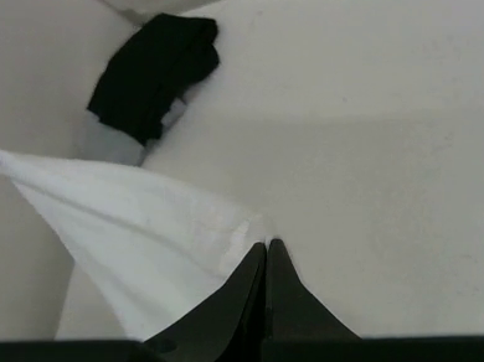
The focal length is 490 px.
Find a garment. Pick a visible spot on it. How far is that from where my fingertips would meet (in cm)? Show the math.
Where the fingertips would meet: at (268, 252), depth ≈ 14.9 cm
Garment: at (171, 55), depth ≈ 71.4 cm
Forward = object depth − fingertip depth = 71.4 − 14.9 = 56.5 cm
Right of the fingertips ≈ -16.1 cm
Down from the fingertips ≈ -21.6 cm
Distance = √(forward² + right² + down²) = √(56.5² + (-16.1)² + (-21.6)²) = 62.6 cm
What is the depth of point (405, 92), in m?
0.523
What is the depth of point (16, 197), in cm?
77.6
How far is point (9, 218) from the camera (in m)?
0.767
